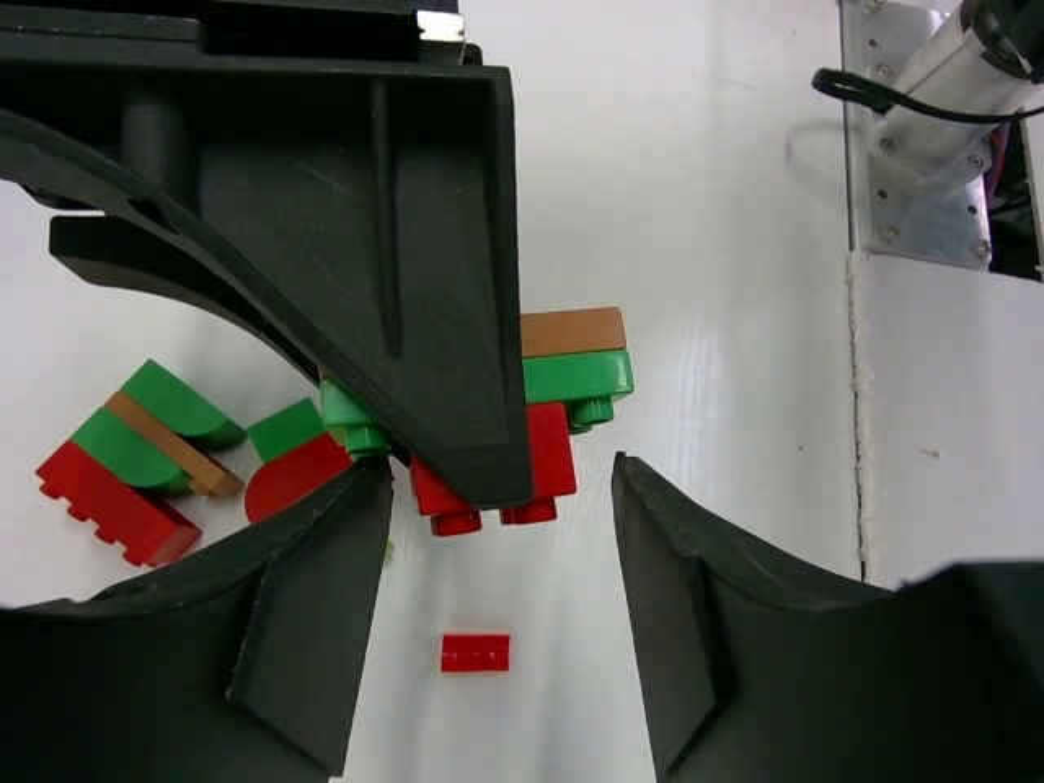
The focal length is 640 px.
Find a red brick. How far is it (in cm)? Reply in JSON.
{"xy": [475, 653], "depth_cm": 28.9}
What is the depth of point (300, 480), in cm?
28.3
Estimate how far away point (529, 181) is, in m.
0.377
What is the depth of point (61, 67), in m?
0.101
